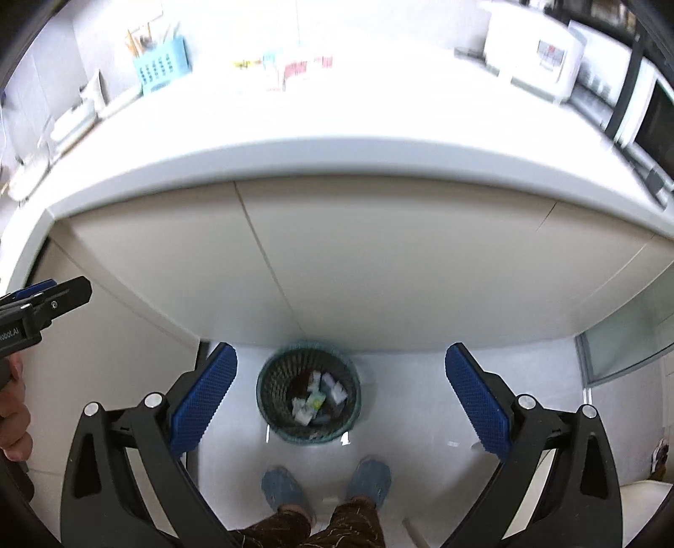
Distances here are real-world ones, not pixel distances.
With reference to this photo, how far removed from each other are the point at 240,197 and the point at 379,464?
0.85m

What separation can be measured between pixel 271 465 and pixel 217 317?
56.7 cm

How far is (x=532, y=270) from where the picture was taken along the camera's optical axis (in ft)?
1.21

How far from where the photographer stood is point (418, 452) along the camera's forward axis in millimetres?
715

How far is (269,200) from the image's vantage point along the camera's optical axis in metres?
0.27

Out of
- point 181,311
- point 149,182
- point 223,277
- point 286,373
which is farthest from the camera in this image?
point 286,373

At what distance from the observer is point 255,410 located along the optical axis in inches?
31.71

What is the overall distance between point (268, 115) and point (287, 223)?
0.432 ft

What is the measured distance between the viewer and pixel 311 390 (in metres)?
0.81

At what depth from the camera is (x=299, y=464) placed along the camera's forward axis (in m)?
0.71

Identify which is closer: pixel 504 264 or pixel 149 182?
pixel 149 182

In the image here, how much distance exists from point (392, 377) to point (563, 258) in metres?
0.69

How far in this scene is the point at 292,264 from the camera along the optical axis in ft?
1.25

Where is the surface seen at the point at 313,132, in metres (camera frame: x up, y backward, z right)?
(0.115, -0.187, -0.024)

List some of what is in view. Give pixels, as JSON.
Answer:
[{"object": "light blue utensil caddy", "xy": [159, 68]}, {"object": "white appliance", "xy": [535, 55]}, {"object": "dark mesh wastebasket", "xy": [308, 394]}]

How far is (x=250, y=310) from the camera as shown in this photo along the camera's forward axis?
555mm

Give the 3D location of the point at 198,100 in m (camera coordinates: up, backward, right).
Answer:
(0.252, -0.270, -0.211)

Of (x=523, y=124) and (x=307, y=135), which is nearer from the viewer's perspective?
(x=307, y=135)
